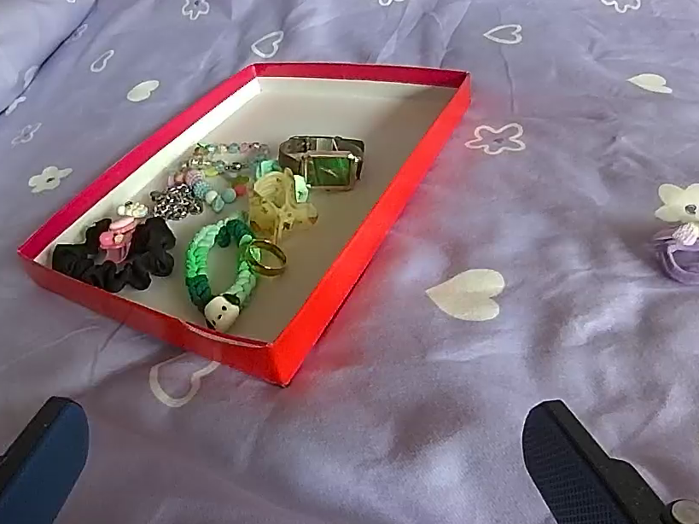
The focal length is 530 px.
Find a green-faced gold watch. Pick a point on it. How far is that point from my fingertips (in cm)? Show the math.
Where the fingertips would meet: pixel (306, 393), depth ≈ 12.9 cm
Green-faced gold watch: pixel (325, 160), depth ≈ 32.5 cm
Forward = object depth - fingertip depth = 32.5 - 12.9 = 19.6 cm
Right of the fingertips ≈ 1.4 cm
Down from the fingertips ≈ -9.2 cm
Straight-line distance = sqrt(forward^2 + right^2 + down^2) = sqrt(19.6^2 + 1.4^2 + (-9.2)^2) = 21.7 cm
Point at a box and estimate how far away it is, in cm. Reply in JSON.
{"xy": [401, 109], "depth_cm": 40.3}
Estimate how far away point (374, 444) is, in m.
0.178
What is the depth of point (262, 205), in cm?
29.1
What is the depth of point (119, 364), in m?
0.257
